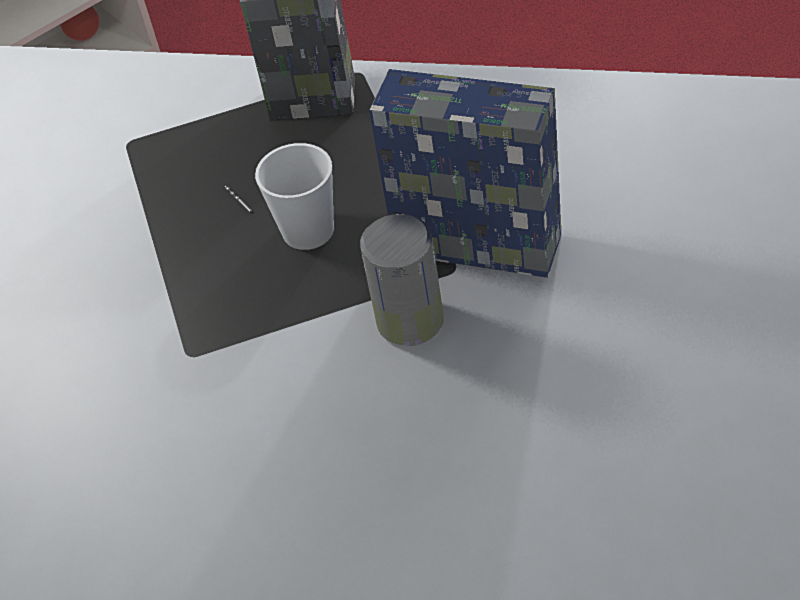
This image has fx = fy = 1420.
Input: what is distance of the can at pixel [402, 279] to the camera
Output: Around 1.29 m.
Input: What is the distance between the camera and the box at pixel [472, 167]?
Output: Around 1.31 m.
Input: Is the cup at pixel [295, 177] in excess of 0.6 m from the lens?
Output: Yes.
Input: what depth is the surface at [315, 83] at
Output: Around 1.56 m.
Input: Distance of the can at pixel [402, 279] relative to the cup at pixel [295, 177]?
Output: Around 0.23 m.
Input: What is the depth value of the surface at [423, 106]?
Output: Around 1.29 m.
Input: is the camera less than 2 m away from the surface at [381, 263]
Output: Yes.
Input: Report the depth value at the surface at [420, 95].
Output: Around 1.30 m.
